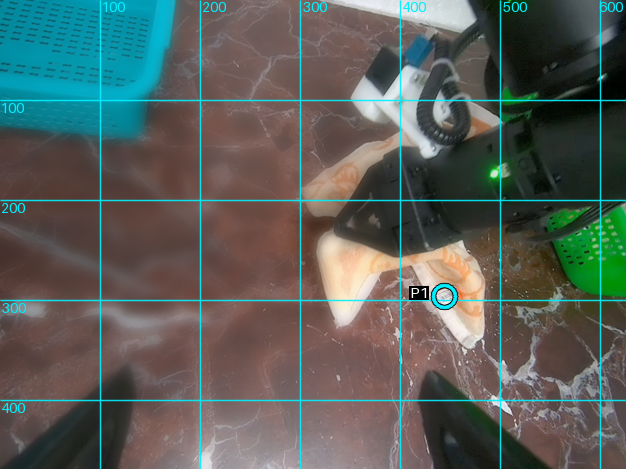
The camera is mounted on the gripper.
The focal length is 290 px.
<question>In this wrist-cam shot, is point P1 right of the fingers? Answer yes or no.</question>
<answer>Yes.</answer>
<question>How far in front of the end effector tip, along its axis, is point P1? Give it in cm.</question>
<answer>About 20.7cm.</answer>
